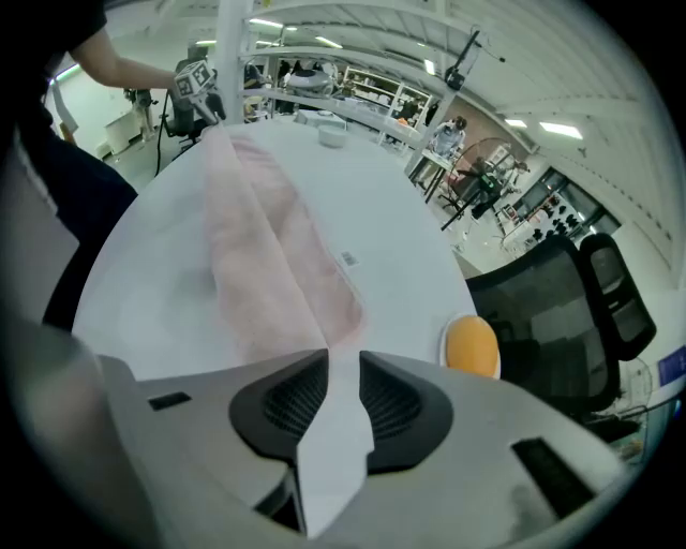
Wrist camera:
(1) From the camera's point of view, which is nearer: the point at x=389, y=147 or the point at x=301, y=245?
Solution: the point at x=301, y=245
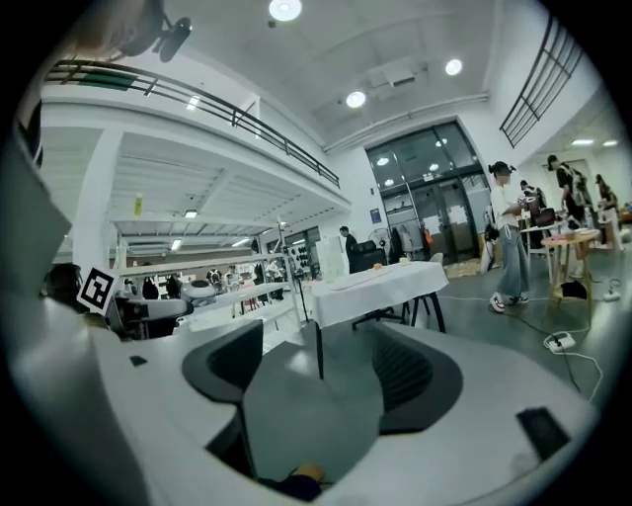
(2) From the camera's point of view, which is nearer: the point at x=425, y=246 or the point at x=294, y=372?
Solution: the point at x=294, y=372
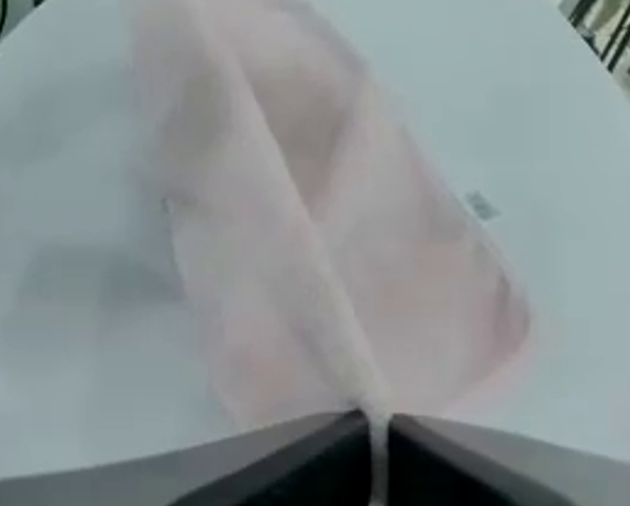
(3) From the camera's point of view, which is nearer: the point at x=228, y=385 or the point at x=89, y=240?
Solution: the point at x=228, y=385
